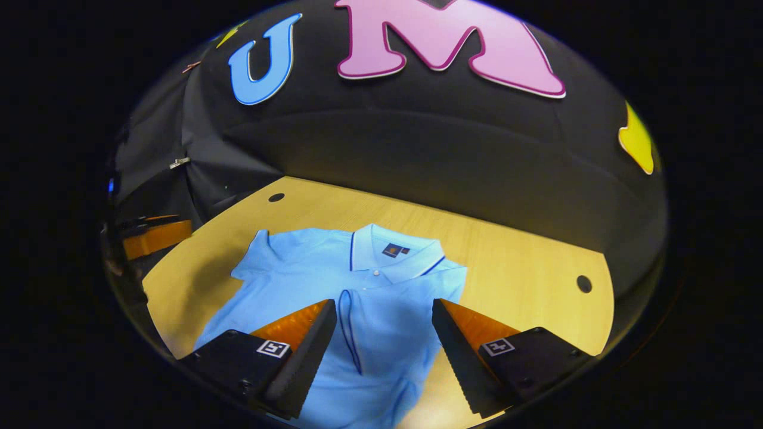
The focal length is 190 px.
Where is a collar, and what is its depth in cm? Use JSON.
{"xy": [419, 263], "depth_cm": 31.1}
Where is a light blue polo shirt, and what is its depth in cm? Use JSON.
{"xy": [382, 270], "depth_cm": 30.2}
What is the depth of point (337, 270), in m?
0.298
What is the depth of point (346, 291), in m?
0.254
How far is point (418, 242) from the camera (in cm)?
35.2
